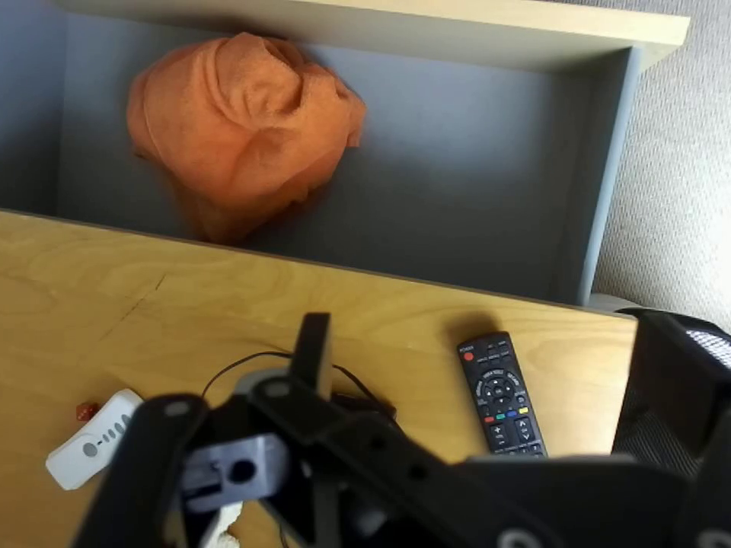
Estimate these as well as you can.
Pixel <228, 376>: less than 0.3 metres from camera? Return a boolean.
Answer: false
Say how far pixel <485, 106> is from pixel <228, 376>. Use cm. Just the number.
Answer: 47.1
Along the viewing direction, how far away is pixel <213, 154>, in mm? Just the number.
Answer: 680
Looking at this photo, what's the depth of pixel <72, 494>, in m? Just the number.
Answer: 0.616
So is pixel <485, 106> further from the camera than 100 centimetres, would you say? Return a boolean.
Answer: false
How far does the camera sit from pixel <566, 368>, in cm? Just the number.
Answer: 51.4
